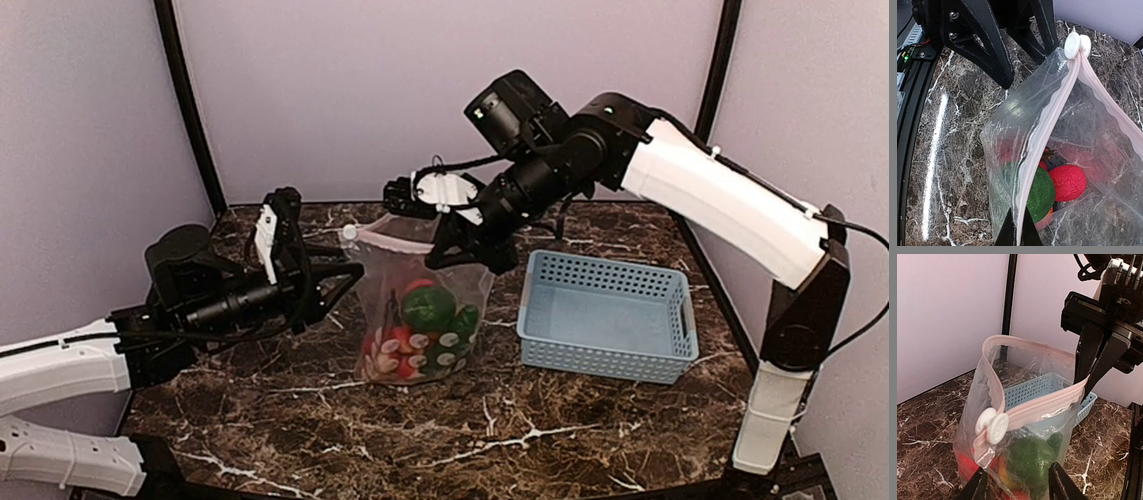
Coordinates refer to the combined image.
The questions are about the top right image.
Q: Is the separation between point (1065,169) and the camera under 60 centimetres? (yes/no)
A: Yes.
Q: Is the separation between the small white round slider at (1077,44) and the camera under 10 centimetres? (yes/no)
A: Yes.
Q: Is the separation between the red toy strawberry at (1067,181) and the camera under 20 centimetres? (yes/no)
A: No.
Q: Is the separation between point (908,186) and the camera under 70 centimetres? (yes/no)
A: Yes.
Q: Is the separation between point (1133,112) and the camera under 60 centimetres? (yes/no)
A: Yes.
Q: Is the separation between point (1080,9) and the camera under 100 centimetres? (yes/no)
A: Yes.
